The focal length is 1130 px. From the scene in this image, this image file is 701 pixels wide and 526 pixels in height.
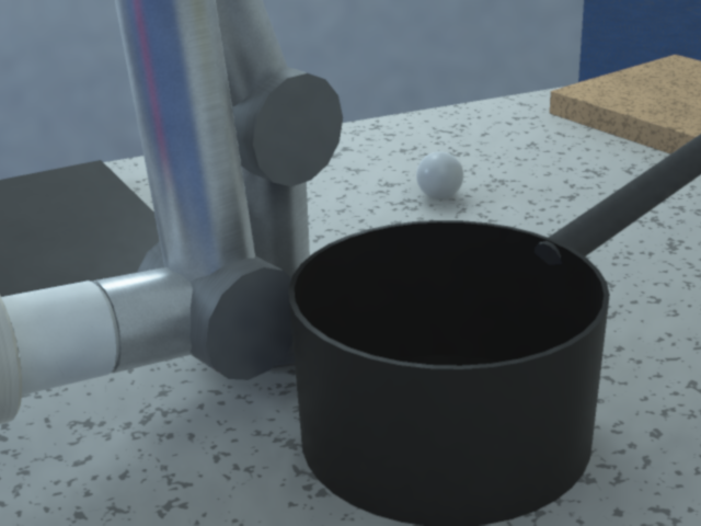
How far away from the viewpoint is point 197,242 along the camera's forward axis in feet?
2.009

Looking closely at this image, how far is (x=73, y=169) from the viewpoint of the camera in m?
0.965

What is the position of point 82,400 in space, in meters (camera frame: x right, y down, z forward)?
(-0.161, 0.083, 0.682)

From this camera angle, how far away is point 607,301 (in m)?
0.577

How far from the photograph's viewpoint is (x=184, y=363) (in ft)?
2.354

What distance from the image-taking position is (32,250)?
822 mm

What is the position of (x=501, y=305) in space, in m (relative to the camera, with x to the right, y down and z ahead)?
(0.092, 0.026, 0.684)

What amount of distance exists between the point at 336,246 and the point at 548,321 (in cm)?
13.4

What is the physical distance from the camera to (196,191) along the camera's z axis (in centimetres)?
60.2

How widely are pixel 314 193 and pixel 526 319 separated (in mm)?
330

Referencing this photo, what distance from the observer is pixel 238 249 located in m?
0.623

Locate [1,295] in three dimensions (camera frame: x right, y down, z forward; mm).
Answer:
(-232, 22, 760)

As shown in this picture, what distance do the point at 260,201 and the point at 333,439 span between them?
6.62 inches

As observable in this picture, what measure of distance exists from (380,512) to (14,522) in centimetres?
18.7

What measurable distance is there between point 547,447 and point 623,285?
0.267m

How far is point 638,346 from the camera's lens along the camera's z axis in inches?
28.35

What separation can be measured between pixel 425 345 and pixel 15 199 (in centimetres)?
38.6

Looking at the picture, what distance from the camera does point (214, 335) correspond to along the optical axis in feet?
1.998
